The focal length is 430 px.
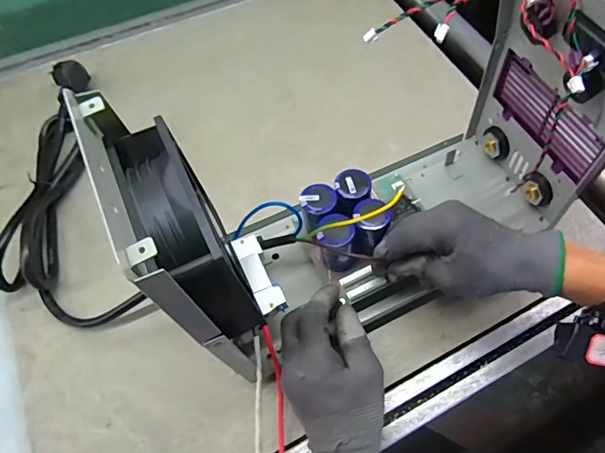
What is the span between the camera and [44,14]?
74.3 cm

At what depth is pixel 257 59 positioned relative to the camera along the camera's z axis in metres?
0.642

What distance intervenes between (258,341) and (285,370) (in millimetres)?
41

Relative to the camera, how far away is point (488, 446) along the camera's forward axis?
3.193 ft

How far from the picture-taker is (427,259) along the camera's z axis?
35.3 cm

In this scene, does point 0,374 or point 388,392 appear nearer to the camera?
point 388,392

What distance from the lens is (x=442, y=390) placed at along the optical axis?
38.6 centimetres

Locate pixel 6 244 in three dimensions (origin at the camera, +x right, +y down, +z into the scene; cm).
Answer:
(-28.0, 2.0, 46.1)

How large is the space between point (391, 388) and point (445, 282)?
0.124 metres

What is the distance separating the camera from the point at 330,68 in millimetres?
620

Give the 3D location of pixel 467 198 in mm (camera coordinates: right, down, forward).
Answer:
(190, -31, 469)

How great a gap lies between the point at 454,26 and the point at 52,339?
2.199 feet

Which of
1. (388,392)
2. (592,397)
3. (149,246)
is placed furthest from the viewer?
(592,397)

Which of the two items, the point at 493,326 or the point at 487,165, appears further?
the point at 487,165

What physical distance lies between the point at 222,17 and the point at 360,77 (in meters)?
0.244

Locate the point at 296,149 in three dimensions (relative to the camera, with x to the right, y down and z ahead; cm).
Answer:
(-0.3, -9.6, 55.1)

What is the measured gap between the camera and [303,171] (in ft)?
1.725

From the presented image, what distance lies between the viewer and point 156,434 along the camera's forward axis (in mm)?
399

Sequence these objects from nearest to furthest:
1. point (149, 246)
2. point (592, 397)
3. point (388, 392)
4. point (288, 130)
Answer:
point (149, 246)
point (388, 392)
point (288, 130)
point (592, 397)

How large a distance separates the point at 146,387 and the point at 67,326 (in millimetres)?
107

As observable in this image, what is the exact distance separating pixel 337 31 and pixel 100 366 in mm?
535

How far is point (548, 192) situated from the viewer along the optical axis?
0.413 m
